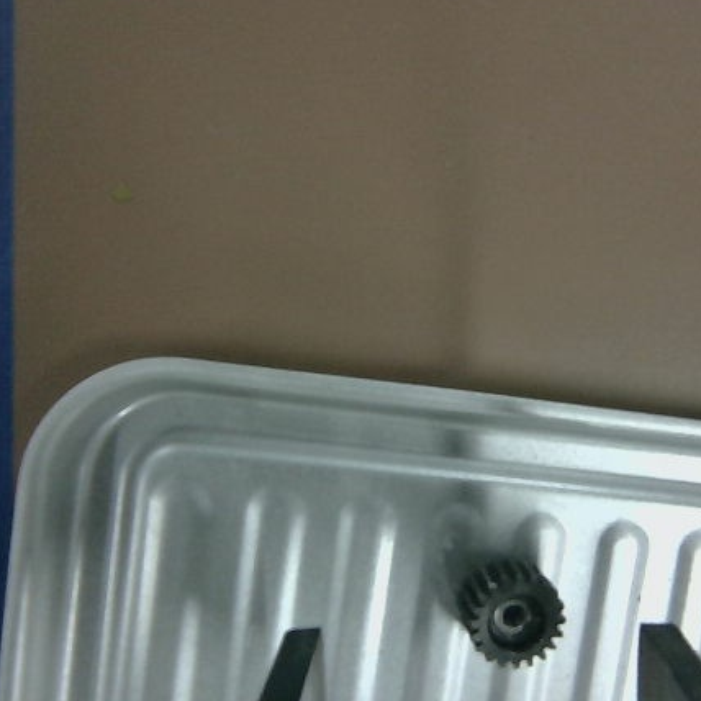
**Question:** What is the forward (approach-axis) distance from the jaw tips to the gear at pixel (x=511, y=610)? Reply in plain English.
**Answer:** In the gripper's forward direction, the gap from the tips to the gear at pixel (x=511, y=610) measures 0.7 centimeters.

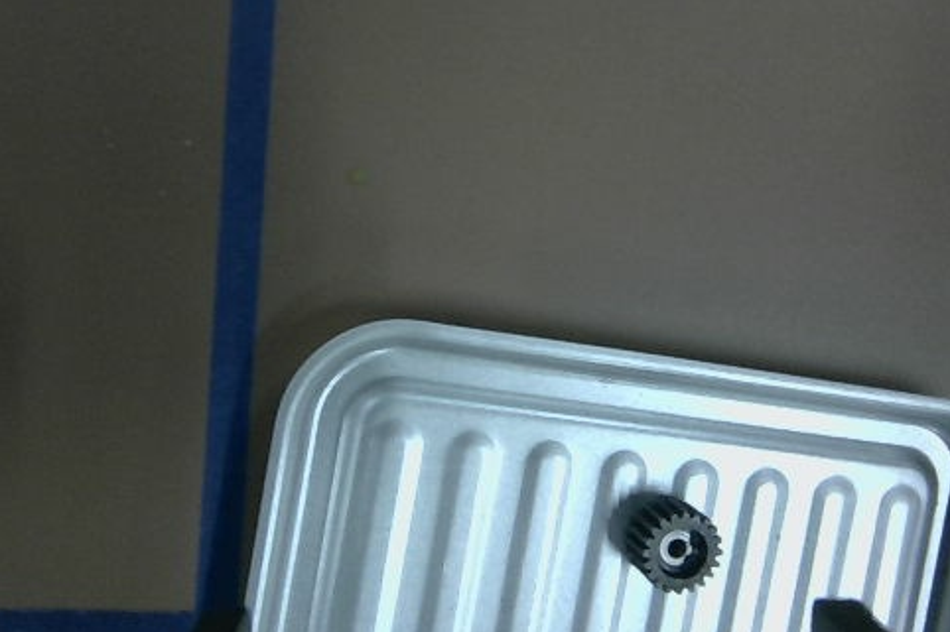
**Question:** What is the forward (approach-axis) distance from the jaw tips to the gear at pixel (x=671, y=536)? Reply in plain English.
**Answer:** In the gripper's forward direction, the gap from the tips to the gear at pixel (x=671, y=536) measures 6.8 centimeters.

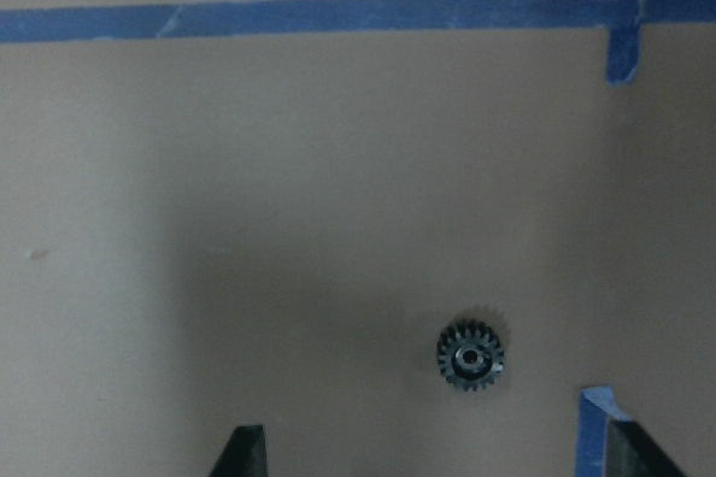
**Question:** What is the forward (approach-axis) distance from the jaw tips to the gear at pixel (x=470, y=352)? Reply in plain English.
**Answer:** In the gripper's forward direction, the gap from the tips to the gear at pixel (x=470, y=352) measures 3.1 centimeters.

